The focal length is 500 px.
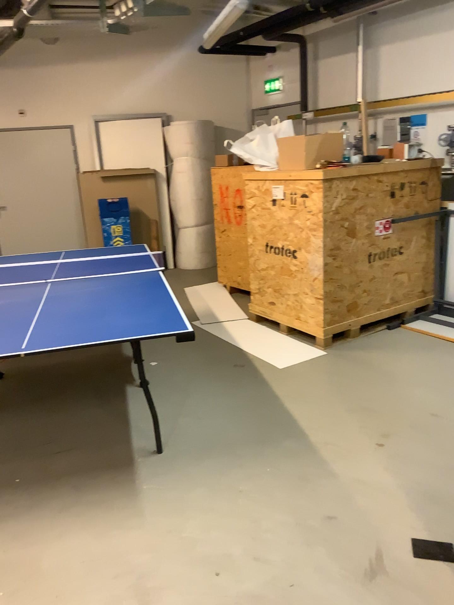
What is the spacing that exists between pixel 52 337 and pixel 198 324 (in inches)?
95.7

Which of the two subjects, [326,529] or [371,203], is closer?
[326,529]

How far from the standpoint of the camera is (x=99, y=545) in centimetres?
207

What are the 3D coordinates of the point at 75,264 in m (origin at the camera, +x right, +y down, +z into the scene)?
(-1.11, -0.23, 3.71)

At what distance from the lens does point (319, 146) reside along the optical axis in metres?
3.78

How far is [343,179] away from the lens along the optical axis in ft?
12.4

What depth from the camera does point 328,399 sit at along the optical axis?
125 inches

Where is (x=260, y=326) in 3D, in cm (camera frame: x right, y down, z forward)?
(31, 28, 456)

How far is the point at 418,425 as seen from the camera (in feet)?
9.20

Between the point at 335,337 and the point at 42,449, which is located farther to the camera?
the point at 335,337

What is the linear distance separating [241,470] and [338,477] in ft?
1.56

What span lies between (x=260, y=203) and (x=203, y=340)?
1.29 meters

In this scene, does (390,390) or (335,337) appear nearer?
(390,390)

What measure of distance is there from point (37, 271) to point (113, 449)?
150 centimetres

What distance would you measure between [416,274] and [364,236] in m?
0.81

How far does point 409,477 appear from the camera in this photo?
7.77ft

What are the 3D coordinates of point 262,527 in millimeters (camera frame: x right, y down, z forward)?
(154, 976, 2119)

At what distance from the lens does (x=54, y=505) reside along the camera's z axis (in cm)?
232

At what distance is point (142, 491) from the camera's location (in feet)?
7.84

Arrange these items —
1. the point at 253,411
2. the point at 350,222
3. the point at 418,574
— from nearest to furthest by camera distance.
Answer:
the point at 418,574 < the point at 253,411 < the point at 350,222

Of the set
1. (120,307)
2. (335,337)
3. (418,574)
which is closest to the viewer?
(418,574)

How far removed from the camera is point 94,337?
2.30m

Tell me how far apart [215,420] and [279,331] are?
1577mm
